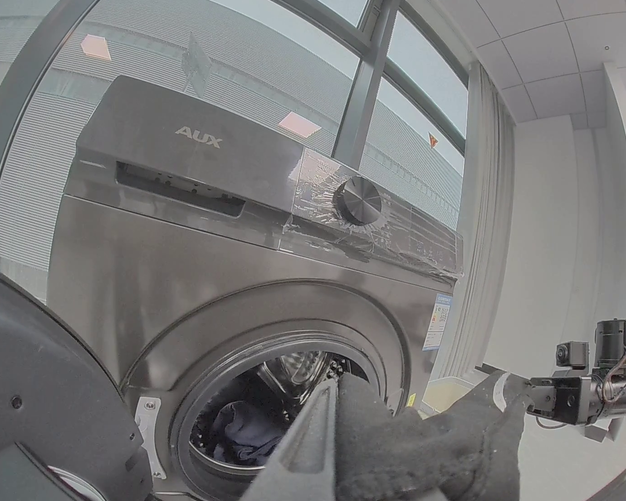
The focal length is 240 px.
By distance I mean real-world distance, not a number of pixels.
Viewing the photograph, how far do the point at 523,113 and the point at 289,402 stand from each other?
11.003 ft

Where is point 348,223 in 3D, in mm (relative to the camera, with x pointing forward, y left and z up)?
(273, -41, 31)

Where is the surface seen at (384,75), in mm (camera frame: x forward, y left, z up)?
(1276, -443, 1150)

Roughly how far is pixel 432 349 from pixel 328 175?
1.234ft

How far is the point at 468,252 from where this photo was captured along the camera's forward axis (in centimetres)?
143.3

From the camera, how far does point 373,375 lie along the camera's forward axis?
0.334 metres

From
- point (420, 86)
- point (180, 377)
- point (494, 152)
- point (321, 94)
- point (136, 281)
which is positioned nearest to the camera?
point (136, 281)

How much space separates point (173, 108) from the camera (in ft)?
0.608

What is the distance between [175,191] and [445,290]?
44.7cm

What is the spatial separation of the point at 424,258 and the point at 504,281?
236.2cm

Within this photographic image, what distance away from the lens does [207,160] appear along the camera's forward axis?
0.653 ft

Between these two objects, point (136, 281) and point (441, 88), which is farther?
point (441, 88)

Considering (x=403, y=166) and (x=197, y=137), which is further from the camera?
(x=403, y=166)

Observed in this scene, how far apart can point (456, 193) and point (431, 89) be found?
0.878 metres

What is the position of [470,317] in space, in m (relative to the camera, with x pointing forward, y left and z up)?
(1.538, -1.208, -0.517)

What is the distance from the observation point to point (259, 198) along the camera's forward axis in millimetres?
220

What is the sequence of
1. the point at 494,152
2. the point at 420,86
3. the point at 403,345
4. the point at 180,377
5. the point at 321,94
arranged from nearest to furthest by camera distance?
the point at 180,377 < the point at 403,345 < the point at 321,94 < the point at 420,86 < the point at 494,152

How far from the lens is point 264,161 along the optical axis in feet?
0.746

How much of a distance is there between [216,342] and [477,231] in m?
1.809

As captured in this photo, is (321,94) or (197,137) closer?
(197,137)

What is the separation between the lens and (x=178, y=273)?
20.3cm

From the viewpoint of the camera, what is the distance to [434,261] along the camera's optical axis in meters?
0.362

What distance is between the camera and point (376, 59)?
109.7cm
